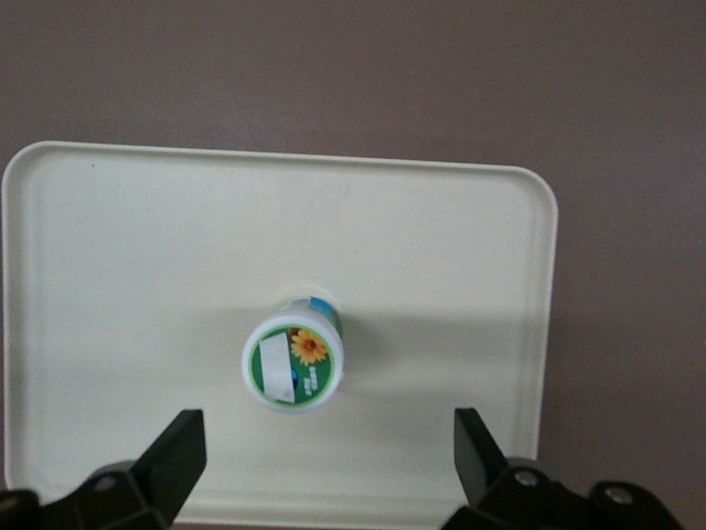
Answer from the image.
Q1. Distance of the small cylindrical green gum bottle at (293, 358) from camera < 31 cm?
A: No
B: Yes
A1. B

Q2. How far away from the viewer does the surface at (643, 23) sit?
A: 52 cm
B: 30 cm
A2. B

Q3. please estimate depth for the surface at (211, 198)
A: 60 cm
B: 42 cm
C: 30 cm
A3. C

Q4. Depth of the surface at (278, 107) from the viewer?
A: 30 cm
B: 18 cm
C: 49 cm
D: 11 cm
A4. A

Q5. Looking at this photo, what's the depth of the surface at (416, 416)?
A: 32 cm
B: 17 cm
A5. A

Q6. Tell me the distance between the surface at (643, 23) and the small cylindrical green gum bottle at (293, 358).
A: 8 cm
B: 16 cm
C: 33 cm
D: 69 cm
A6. C

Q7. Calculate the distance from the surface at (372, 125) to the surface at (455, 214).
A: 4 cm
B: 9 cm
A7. B

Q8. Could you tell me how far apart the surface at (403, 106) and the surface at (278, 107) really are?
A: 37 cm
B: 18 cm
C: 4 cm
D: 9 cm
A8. D

